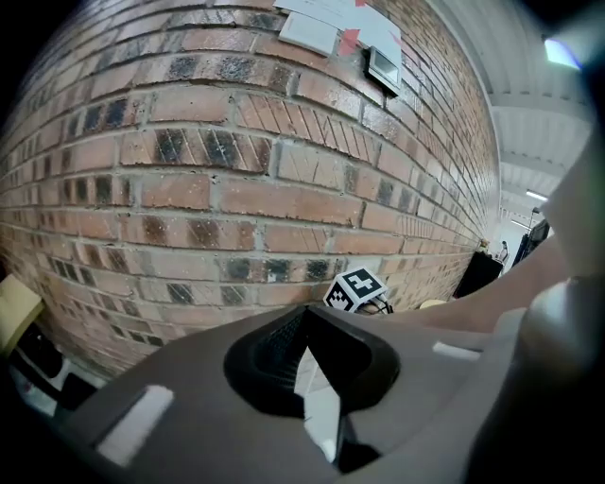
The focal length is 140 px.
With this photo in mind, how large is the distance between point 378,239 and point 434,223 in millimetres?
299

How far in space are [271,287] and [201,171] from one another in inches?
8.79

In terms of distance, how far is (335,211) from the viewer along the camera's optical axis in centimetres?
24.3

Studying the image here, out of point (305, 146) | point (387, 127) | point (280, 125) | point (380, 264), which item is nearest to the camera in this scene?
point (280, 125)

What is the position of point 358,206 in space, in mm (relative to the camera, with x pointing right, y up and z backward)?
(105, 64, -256)

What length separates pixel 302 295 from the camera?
294mm

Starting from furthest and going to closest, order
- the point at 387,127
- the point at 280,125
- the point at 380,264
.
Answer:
the point at 380,264, the point at 387,127, the point at 280,125

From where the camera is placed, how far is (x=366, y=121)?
19.6 centimetres

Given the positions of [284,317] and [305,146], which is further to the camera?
[305,146]

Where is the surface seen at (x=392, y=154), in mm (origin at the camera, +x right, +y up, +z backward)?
(183, 175, -237)

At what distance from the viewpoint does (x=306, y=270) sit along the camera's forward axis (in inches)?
10.71

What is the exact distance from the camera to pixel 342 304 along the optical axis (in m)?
0.228

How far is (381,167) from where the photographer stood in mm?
240

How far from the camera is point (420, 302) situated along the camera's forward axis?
0.651 meters

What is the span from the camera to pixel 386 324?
0.069m

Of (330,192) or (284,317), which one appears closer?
(284,317)

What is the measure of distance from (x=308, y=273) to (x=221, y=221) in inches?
7.12

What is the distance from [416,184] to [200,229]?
46.4cm

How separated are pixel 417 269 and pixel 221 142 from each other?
67.3 centimetres

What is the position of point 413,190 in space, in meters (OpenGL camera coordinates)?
(0.276, 0.125, -0.294)

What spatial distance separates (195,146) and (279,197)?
5.38 inches

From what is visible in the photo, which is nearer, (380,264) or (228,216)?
(228,216)

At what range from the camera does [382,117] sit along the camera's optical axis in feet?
0.656
